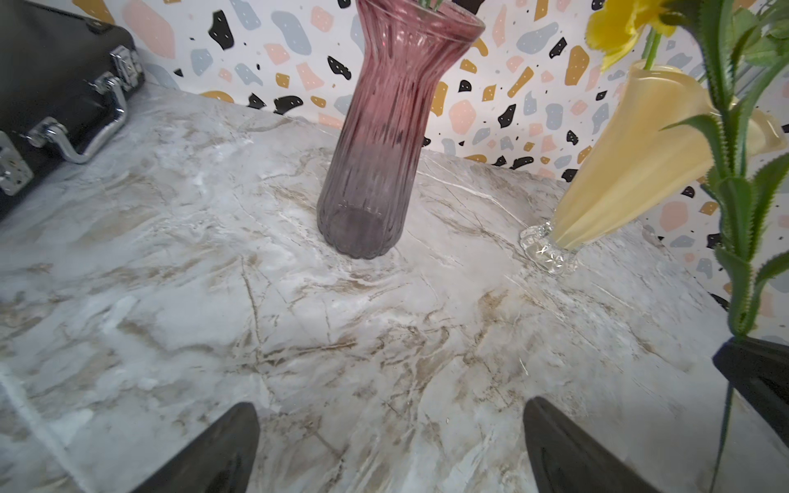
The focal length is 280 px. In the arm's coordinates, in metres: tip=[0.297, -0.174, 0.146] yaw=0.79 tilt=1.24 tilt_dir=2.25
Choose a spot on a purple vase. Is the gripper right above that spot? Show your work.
Purple vase: pixel (417, 40)
Where the gripper would land: (329, 472)
Gap right in the picture ≈ -0.001 m
Gap up in the picture ≈ 0.192 m
Picture right, in the arm's axes = (cos(yaw), sin(yaw)) = (cos(0.79), sin(0.79)) = (0.704, 0.710)
Picture up, in the arm's axes = (-sin(yaw), cos(yaw)) = (-0.710, 0.704)
Move = gap right × picture right + gap up × picture up = -0.001 × (0.704, 0.710) + 0.192 × (-0.710, 0.704) = (-0.137, 0.134) m
New position = tip + move = (0.297, -0.174) + (-0.137, 0.134) = (0.160, -0.040) m
Length of the move = √((-0.137)² + 0.134²) = 0.192 m
Lined up (within 0.02 m)? 0.192 ≥ 0.02, so no
